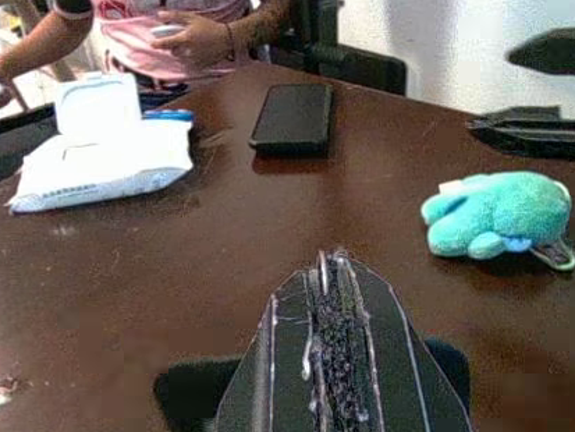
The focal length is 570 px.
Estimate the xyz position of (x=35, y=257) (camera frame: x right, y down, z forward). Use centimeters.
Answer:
(-20.4, 3.3, 44.8)

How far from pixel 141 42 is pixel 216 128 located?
50.2 cm

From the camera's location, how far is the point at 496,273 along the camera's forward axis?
38.7cm

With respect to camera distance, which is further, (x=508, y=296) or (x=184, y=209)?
(x=184, y=209)

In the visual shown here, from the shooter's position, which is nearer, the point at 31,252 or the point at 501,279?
the point at 501,279

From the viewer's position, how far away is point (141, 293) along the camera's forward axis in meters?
0.402

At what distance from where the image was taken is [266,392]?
0.252 ft

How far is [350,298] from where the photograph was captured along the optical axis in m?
0.092

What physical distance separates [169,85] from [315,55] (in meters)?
0.277

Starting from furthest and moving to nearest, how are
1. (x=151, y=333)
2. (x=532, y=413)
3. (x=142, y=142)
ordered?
(x=142, y=142), (x=151, y=333), (x=532, y=413)

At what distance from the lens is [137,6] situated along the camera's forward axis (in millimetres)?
1006

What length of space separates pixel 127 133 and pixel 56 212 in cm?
10.1

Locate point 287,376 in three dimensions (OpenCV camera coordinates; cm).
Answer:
(0.0, 2.2, 7.8)

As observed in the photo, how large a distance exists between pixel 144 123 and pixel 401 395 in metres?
0.517

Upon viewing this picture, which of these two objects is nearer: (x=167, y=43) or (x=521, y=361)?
(x=521, y=361)

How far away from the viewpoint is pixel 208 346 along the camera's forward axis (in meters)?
0.355

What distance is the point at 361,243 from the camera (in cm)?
42.6

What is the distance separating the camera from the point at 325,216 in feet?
1.511

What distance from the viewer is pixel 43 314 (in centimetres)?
39.2

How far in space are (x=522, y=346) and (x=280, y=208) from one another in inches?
8.56

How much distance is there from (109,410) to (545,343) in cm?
25.8

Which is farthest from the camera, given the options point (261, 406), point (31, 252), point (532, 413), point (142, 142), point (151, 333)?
point (142, 142)

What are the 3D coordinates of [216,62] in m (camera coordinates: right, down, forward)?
(-0.126, -0.273, 0.998)
